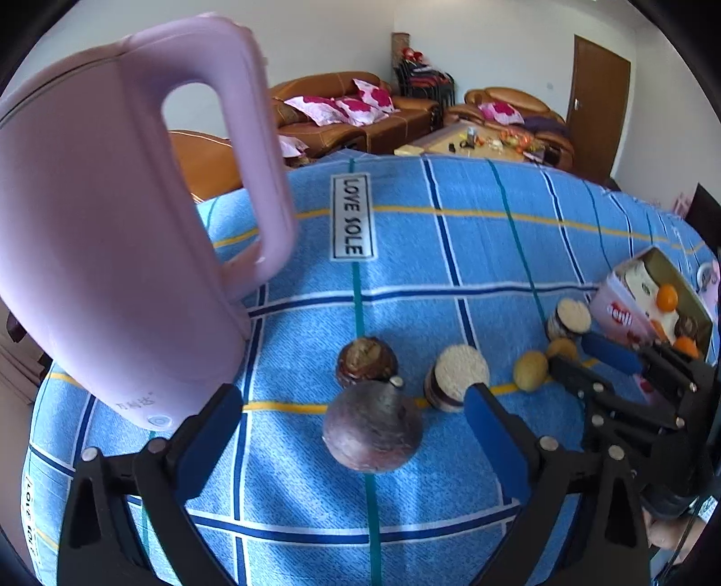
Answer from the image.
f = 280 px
Tell me the distance from the viewpoint to the spot at pixel column 556, row 319. In cm, please.
17 centimetres.

I need to know: is the spot at pixel column 401, row 98 over 620 centimetres from the camera? (yes/no)
No.

Report the depth value at the spot at pixel column 472, row 388. In cm, please.
10 centimetres.

